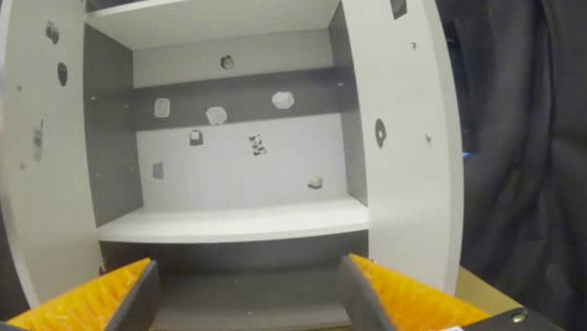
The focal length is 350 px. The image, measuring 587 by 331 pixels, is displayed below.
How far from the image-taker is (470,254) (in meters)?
0.889

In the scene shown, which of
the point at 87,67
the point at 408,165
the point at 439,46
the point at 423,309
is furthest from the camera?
the point at 87,67

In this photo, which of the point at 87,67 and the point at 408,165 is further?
the point at 87,67

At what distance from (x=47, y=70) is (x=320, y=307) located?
0.682 metres

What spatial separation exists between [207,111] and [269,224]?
0.347m

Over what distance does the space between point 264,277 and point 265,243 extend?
0.099 metres

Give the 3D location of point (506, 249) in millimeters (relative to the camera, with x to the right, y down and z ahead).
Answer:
(669, 316, 883)

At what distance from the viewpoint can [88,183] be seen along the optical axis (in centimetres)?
49.2

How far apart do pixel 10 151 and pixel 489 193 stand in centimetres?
103.4

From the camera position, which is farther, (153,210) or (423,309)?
(153,210)

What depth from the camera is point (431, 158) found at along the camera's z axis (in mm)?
299

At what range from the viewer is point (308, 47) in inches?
29.36

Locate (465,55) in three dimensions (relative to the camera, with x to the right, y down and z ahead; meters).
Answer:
(0.470, -0.309, 0.783)

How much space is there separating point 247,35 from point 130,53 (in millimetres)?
286

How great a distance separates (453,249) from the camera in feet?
0.905

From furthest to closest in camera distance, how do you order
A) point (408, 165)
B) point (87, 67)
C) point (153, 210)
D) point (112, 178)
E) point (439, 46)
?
point (153, 210) > point (112, 178) > point (87, 67) > point (408, 165) > point (439, 46)

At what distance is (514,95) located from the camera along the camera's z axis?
2.559 feet

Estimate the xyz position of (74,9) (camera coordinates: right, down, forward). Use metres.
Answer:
(-0.352, -0.282, 0.412)

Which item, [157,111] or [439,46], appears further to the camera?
[157,111]

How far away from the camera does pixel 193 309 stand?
645 millimetres

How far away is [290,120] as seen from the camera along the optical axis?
775 mm

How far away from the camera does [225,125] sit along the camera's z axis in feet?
2.523

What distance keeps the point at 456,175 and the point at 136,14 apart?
56.1 cm
